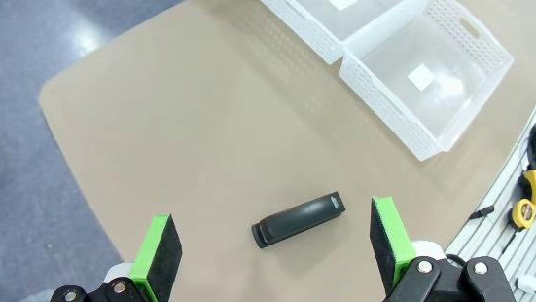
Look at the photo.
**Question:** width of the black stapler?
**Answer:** 3.2 centimetres.

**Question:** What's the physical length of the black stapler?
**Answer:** 11.8 centimetres.

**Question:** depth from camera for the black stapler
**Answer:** 41.2 centimetres.

